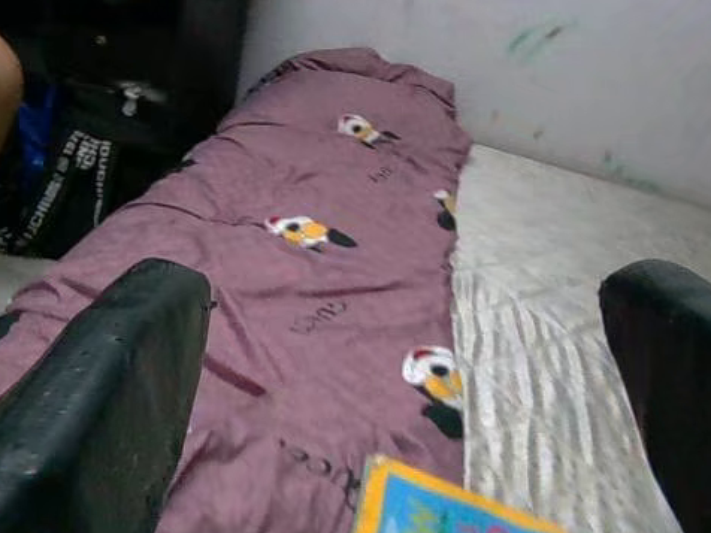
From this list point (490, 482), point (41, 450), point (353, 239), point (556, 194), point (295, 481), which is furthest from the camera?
point (556, 194)

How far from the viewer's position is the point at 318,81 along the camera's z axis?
1.286 meters

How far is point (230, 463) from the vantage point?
17.56 inches

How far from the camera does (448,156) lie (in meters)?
1.188

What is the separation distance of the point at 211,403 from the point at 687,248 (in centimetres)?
97.3

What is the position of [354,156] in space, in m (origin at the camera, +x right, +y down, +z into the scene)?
(-0.001, -0.202, 1.103)

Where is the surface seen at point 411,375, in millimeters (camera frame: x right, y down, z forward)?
(59, 114, 640)

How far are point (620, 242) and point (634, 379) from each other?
1.088m

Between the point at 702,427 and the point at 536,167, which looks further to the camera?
the point at 536,167

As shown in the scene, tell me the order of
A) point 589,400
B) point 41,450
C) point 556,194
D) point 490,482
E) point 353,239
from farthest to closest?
1. point 556,194
2. point 353,239
3. point 589,400
4. point 490,482
5. point 41,450

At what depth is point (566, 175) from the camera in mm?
1341

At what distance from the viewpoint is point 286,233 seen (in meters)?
0.833

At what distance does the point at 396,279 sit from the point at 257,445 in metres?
0.360

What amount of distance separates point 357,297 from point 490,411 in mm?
203

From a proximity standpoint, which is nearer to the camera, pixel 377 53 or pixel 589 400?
pixel 589 400

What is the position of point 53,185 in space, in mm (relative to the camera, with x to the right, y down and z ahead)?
(-590, -158, 1185)

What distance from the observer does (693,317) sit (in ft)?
0.253

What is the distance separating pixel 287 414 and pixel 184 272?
45.1cm

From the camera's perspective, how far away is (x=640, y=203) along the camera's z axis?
4.211 feet

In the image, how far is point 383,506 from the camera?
476 mm

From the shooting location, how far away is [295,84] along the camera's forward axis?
49.95 inches

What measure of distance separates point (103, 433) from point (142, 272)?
31 millimetres

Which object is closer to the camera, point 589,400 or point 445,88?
point 589,400
